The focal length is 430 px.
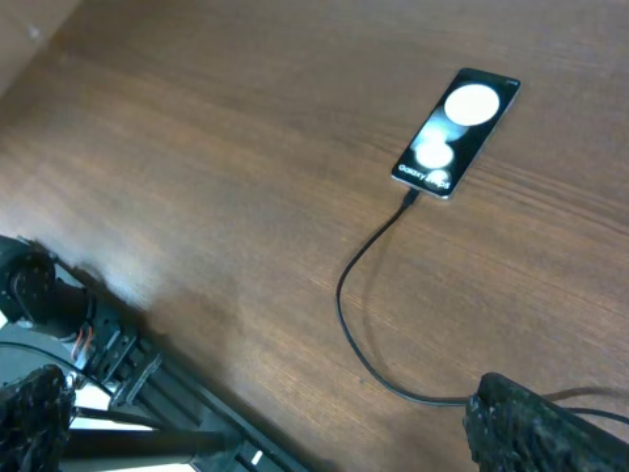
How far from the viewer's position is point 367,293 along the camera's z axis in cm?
44.5

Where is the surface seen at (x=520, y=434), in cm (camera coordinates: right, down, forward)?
(3.8, 3.7, 8.2)

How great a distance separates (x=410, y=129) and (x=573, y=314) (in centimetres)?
25.5

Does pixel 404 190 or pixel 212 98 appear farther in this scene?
pixel 212 98

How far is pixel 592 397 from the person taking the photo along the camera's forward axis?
36.3 cm

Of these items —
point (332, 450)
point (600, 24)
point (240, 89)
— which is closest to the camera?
point (332, 450)

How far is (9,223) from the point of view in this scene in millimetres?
640

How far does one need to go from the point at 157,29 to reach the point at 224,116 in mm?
287

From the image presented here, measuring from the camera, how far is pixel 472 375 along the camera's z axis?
0.390m

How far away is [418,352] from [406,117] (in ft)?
0.903

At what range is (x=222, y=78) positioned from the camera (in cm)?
64.2

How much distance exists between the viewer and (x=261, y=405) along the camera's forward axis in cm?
42.5

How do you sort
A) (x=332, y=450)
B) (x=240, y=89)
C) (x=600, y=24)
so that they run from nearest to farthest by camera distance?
(x=332, y=450) < (x=600, y=24) < (x=240, y=89)

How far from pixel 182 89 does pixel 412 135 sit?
1.216 feet

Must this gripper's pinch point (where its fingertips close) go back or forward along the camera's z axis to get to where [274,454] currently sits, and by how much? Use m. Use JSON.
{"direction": "forward", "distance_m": 0.294}

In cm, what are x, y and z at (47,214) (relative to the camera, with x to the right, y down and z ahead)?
(-41.6, -3.4, 62.4)

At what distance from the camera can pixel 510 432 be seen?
8.5cm

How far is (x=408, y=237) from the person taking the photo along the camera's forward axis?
45.8 cm

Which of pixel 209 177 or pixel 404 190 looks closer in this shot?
pixel 404 190

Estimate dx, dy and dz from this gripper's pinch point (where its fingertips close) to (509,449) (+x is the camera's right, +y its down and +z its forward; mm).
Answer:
(47, 7, -9)

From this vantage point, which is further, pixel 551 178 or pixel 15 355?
pixel 15 355

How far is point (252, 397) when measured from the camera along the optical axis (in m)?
0.430

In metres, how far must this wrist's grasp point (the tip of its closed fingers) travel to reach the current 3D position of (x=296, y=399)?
0.348

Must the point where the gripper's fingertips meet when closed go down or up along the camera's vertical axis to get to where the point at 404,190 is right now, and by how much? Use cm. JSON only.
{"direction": "up", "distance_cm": 8.5}

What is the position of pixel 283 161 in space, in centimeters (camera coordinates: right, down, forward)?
(-4.0, -9.4, 54.2)

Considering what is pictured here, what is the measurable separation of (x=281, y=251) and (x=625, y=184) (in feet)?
1.124

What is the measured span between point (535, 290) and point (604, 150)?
6.41 inches
